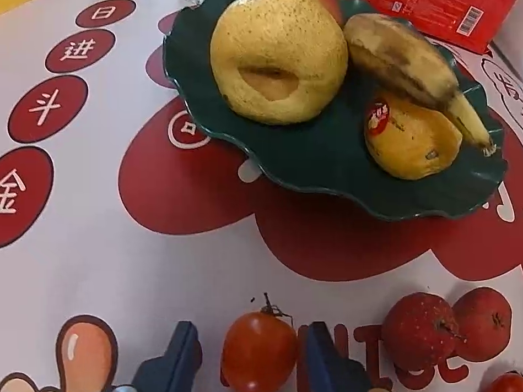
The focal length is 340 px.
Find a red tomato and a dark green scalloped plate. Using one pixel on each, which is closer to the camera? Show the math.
Red tomato: pixel (258, 359), depth ≈ 10.7 cm
Dark green scalloped plate: pixel (319, 155), depth ≈ 16.4 cm
Depths: 10.7 < 16.4
Closer: red tomato
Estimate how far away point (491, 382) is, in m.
0.132
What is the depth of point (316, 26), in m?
0.119
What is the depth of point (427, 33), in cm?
27.7
